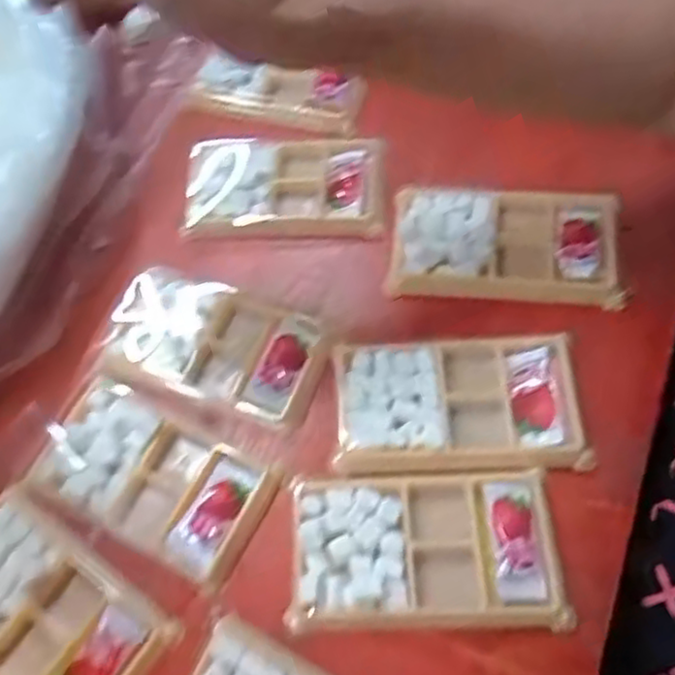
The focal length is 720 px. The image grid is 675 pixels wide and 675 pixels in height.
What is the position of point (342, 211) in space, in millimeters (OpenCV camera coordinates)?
(3, -83, 480)

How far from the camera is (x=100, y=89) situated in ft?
1.827

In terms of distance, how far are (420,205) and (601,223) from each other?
0.110 metres

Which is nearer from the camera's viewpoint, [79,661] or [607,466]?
[79,661]

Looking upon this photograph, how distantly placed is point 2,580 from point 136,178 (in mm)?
276

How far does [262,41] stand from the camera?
0.317 meters

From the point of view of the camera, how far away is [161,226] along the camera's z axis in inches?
19.58

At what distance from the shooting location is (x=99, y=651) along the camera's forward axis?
0.352m

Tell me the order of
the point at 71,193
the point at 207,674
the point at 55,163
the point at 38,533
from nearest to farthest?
the point at 207,674, the point at 38,533, the point at 55,163, the point at 71,193

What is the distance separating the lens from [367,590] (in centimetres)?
35.7

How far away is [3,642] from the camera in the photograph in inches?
14.09

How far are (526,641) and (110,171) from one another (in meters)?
0.393

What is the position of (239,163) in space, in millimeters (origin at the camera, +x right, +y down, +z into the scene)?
(-69, -121, 500)

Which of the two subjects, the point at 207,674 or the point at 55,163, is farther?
the point at 55,163

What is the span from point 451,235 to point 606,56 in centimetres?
13.1

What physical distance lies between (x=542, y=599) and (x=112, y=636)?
214mm

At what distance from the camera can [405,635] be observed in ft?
1.165

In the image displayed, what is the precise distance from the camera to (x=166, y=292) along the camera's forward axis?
17.79 inches

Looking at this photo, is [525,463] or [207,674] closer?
[207,674]

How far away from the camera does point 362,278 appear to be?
459 millimetres

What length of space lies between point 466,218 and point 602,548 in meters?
0.209

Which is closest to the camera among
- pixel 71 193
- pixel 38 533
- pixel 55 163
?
pixel 38 533

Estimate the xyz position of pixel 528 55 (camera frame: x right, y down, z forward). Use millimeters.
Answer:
(92, -137, 360)
